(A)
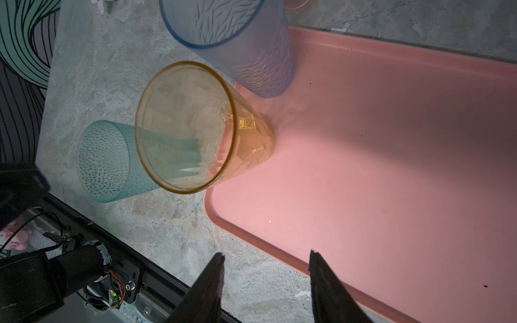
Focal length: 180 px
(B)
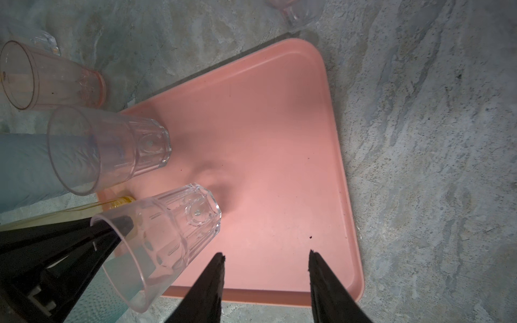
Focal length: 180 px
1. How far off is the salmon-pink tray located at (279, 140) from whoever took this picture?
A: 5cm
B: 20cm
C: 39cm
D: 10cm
B
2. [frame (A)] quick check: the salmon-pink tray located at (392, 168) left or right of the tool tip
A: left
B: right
B
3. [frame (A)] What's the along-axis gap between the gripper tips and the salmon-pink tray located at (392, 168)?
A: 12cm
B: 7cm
A
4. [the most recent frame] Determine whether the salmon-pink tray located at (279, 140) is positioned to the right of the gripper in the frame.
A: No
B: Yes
B
